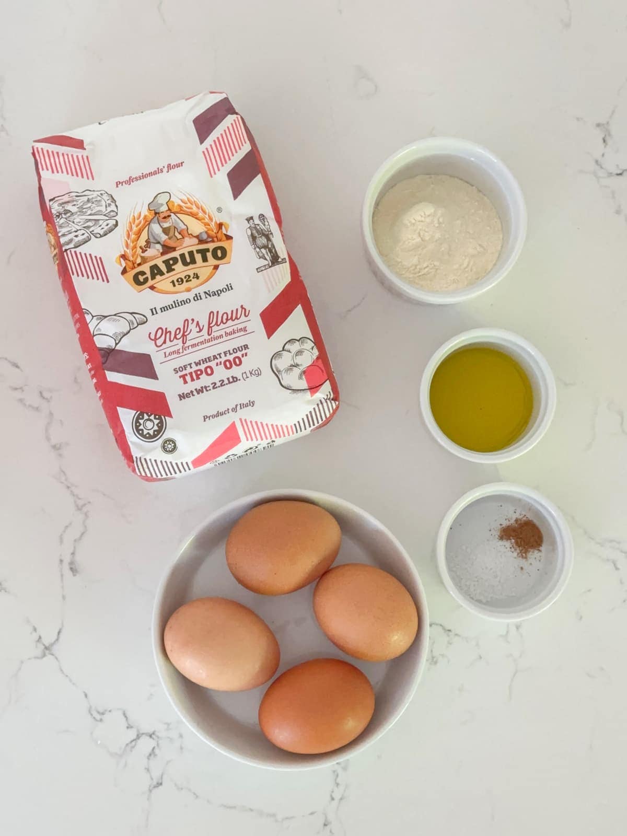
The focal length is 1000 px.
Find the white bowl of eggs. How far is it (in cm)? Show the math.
Position in the image: (290, 630)
Endpoints: (247, 761), (335, 497)
Size in the image = √((335 − 247)² + (761 − 497)²) = 278 px
Physical size ≈ 13.6 cm
Distance = focal length × physical size / size in the image = 1000 × 13.6 / 278 = 48.9 cm
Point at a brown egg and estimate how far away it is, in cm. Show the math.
Position in the image: (317, 706)
Endpoints: (261, 727), (371, 687)
Size in the image = √((371 − 261)² + (727 − 687)²) = 117 px
Physical size ≈ 5.6 cm
Distance = focal length × physical size / size in the image = 1000 × 5.6 / 117 = 47.9 cm
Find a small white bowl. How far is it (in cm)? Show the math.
Position in the image: (288, 630)
Endpoints: (167, 693), (413, 565)
Size in the image = √((413 − 167)² + (693 − 565)²) = 277 px
Physical size ≈ 14.1 cm
Distance = focal length × physical size / size in the image = 1000 × 14.1 / 277 = 50.9 cm
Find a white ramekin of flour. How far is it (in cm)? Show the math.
Position in the image: (446, 219)
Endpoints: (428, 303), (465, 140)
Size in the image = √((465 − 428)² + (303 − 140)²) = 167 px
Physical size ≈ 8.6 cm
Distance = focal length × physical size / size in the image = 1000 × 8.6 / 167 = 51.5 cm
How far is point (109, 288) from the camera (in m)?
0.484
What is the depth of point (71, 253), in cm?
48.4
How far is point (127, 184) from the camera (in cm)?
48.9
